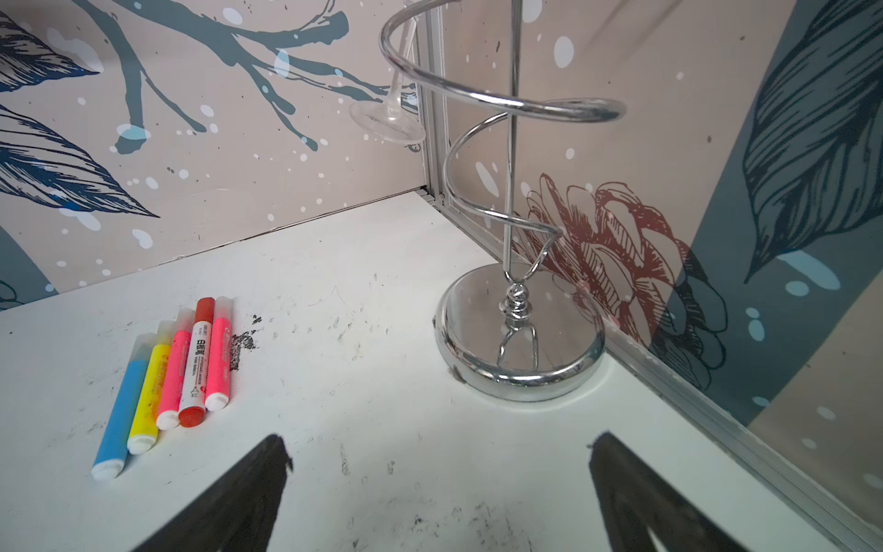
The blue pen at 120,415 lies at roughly twenty-three centimetres from the camera.
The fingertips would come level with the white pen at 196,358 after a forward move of fifteen centimetres.
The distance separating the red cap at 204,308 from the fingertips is thirty-three centimetres.
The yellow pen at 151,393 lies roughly twenty-eight centimetres from the fingertips.
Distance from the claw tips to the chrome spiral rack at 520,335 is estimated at eighteen centimetres.
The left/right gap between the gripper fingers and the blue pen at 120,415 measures twenty-four centimetres left.
